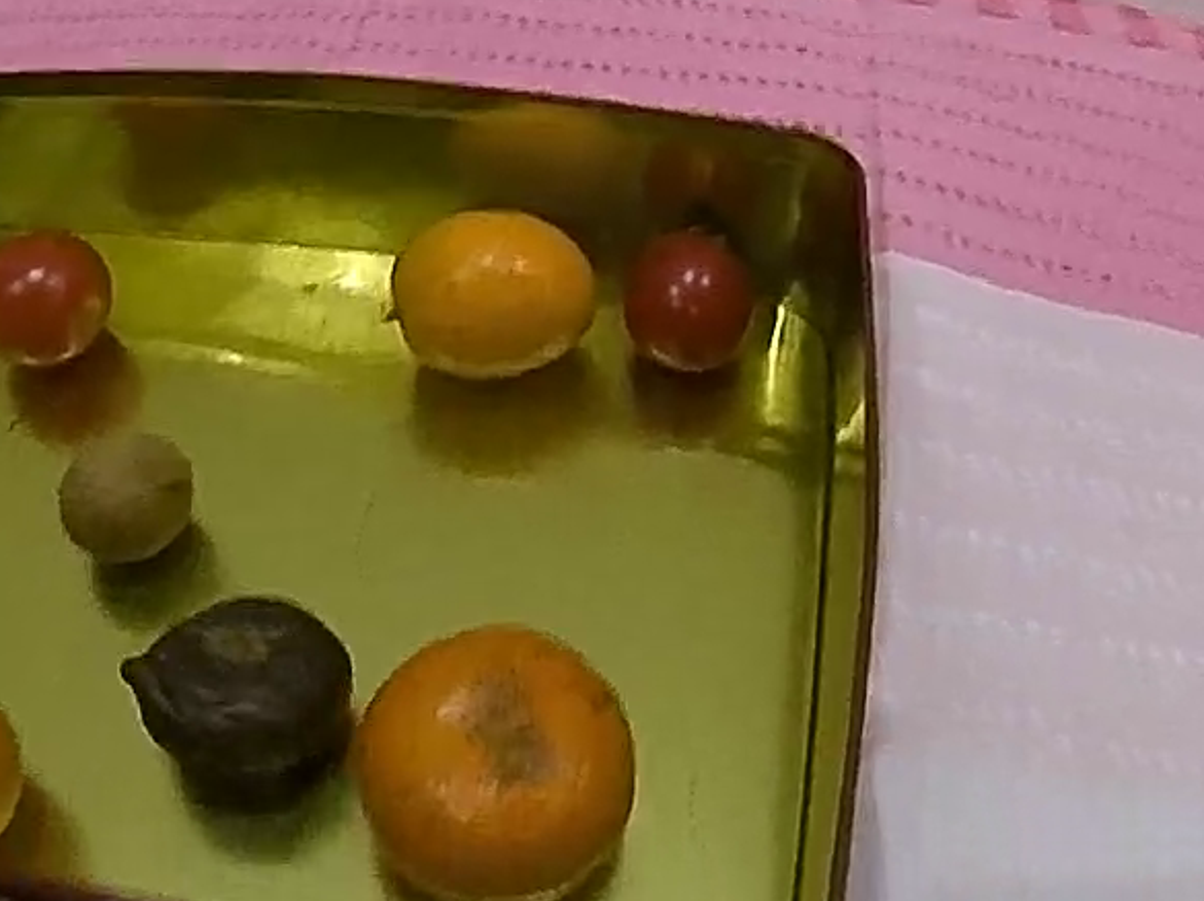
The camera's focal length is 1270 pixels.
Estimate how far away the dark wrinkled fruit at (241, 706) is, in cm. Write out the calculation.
Real size ≈ 3.2 cm
Endpoints: (173, 756), (336, 638)
Apparent size = √((336 − 173)² + (756 − 638)²) = 201 px
Distance from the camera = focal length × real size ÷ apparent size = 1270 × 3.2 ÷ 201 = 20.2 cm
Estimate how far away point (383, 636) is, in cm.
22.8
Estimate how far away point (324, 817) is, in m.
0.208
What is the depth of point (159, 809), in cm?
21.0
